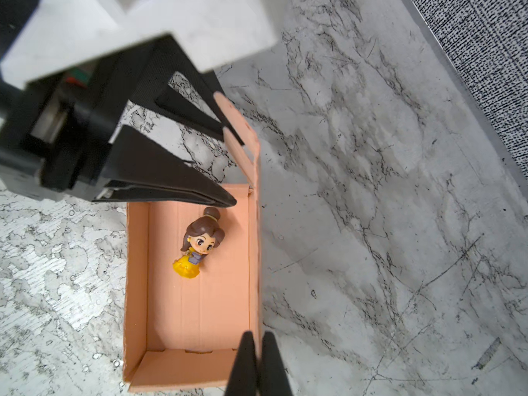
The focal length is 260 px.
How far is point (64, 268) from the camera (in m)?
0.24
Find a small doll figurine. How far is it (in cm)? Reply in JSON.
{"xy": [203, 237], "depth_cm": 22.0}
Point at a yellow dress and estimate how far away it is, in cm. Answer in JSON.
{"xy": [188, 269], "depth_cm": 22.6}
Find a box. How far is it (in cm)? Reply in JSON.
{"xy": [188, 318], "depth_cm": 24.0}
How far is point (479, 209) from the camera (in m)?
0.30
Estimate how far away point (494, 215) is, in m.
0.31
